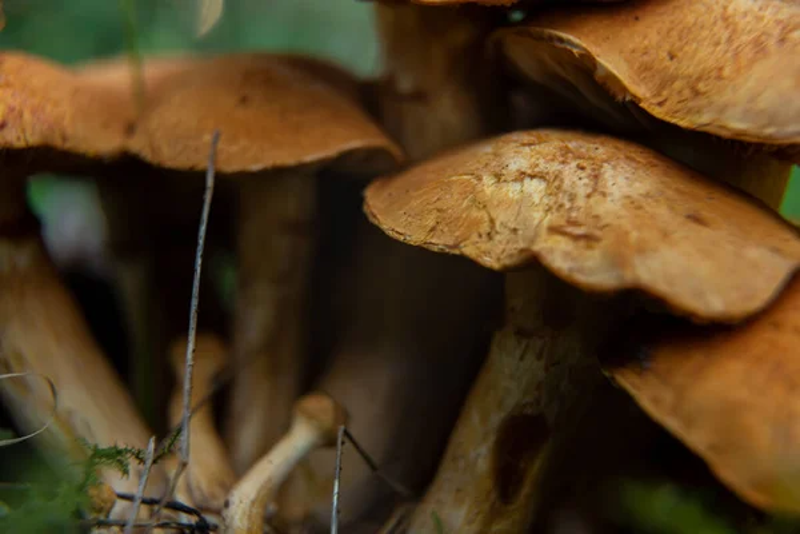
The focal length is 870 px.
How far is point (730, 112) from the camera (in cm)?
14.4
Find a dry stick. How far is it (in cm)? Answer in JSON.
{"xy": [194, 327], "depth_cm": 15.7}
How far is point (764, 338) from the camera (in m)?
0.135
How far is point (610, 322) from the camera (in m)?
0.162
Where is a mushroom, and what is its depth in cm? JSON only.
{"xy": [268, 202], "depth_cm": 20.1}
